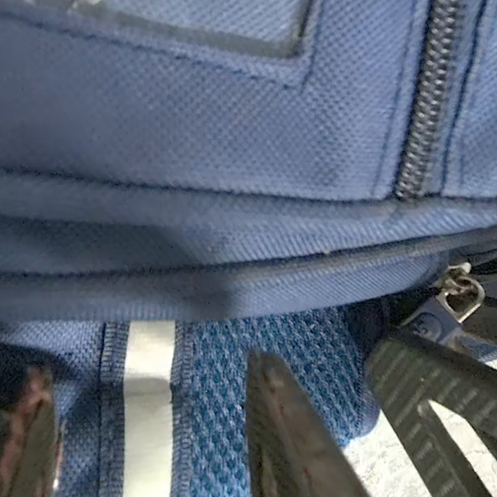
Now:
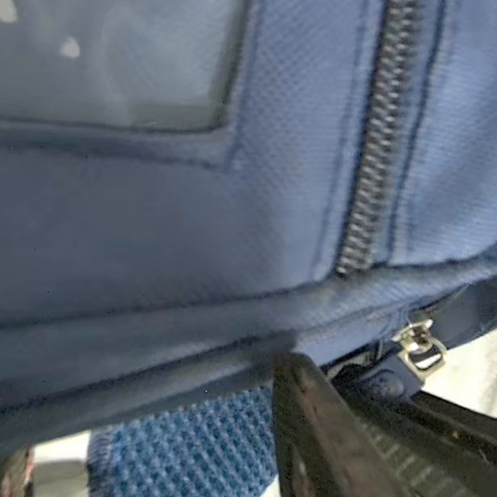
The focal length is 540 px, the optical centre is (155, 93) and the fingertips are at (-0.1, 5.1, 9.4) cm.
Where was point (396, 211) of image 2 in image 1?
[449, 148]
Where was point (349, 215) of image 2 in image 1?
[406, 143]
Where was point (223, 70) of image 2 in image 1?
[301, 9]
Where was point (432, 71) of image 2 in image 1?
[481, 24]
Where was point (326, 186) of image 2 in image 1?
[386, 114]
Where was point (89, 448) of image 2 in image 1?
[173, 369]
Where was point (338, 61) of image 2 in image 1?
[397, 6]
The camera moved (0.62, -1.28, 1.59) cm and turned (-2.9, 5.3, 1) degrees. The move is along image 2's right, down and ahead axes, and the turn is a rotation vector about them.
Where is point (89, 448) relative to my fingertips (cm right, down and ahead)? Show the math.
Same point in image 1: (173, 369)
Lens distortion: small
Without the rotation = (173, 369) rotated by (2.9, -5.3, -1) degrees = (128, 336)
Disparity in y = 336 - 448 = -112 px
Pixels from centre = 336 - 93 = 243 px
Depth = (focal length · move down - pixels from centre · move ahead) / disparity = (540 · (-1.28) - 243 · 1.59) / (-112) = (-691.2 - 386.37) / (-112) = -1077.57 / (-112) = 9.6 cm
Right of the camera ≈ -1.2 cm
Down from the camera ≈ 5.9 cm
Offset = (right, down, depth) - fingertips = (-1.2, 5.9, 9.6) - (-0.1, 5.1, 9.4) = (-1.1, 0.8, 0.2) cm
If I closed now, would that point be between the fingertips? yes
